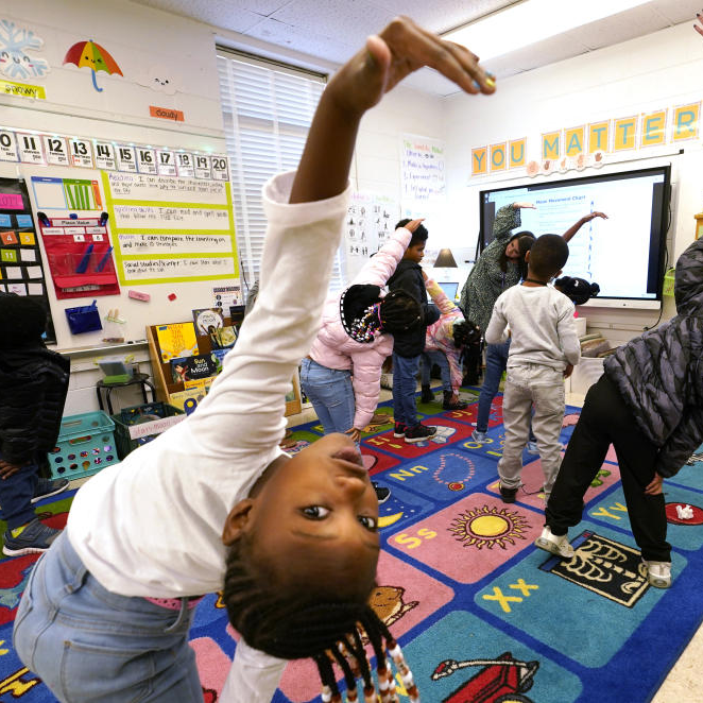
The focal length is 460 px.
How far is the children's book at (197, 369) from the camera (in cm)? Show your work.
Endpoints: (170, 370), (219, 364)
True size ≈ 35.5 cm
Size in the image = √((219 - 170)² + (370 - 364)²) = 49 px
Depth = focal length × true size / size in the image = 460 × 35.5 / 49 = 333.3 cm
